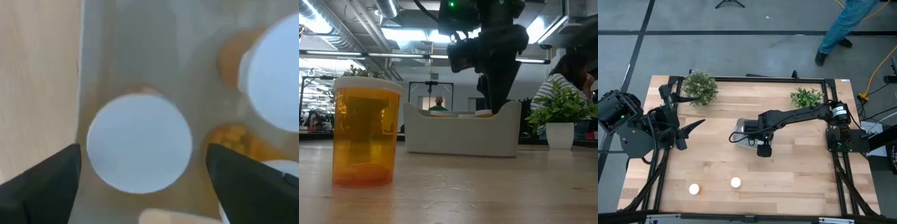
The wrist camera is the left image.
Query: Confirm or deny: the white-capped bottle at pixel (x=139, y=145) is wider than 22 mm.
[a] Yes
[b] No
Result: a
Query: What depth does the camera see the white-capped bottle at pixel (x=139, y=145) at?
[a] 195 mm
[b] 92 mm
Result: b
